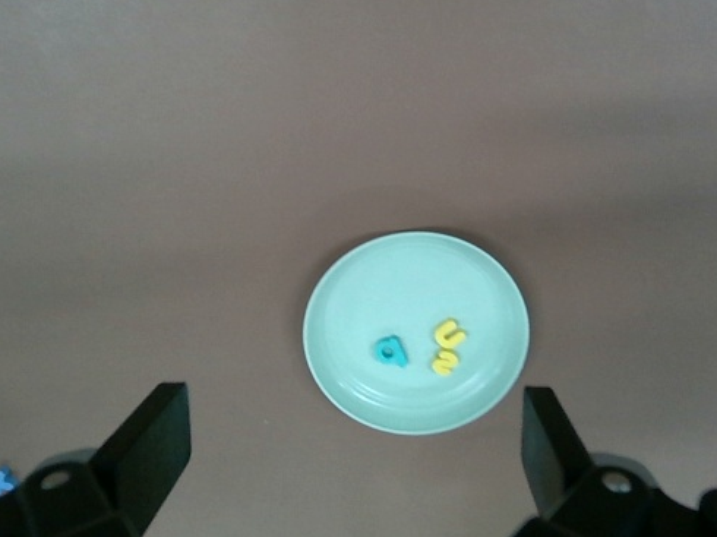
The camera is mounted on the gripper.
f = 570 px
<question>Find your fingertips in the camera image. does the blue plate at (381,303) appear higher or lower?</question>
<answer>Higher</answer>
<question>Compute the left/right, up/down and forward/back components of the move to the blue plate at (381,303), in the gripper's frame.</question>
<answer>0.2 cm left, 8.0 cm down, 34.0 cm forward</answer>
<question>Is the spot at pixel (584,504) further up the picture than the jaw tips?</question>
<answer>No</answer>
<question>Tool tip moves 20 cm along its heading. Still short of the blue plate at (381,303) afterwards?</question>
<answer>Yes</answer>
